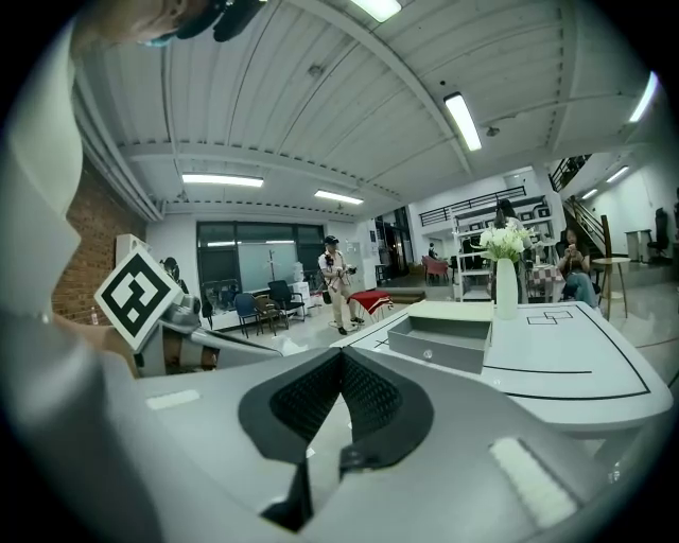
Distance of the spot at (x=267, y=192) relative to the spot at (x=263, y=262)? (in meters)

Roughly 1.65m

Which would the camera see as farther away: the spot at (x=285, y=126) or the spot at (x=344, y=189)?

The spot at (x=344, y=189)

Quick one: how much further out is the spot at (x=227, y=246) than the spot at (x=470, y=290)? (in meters)

Roughly 0.43m

Compare the depth of the spot at (x=266, y=232) and the spot at (x=267, y=192); which is closer to the camera?

The spot at (x=267, y=192)

the depth at the spot at (x=263, y=262)? (in meters)

Roughly 3.71m

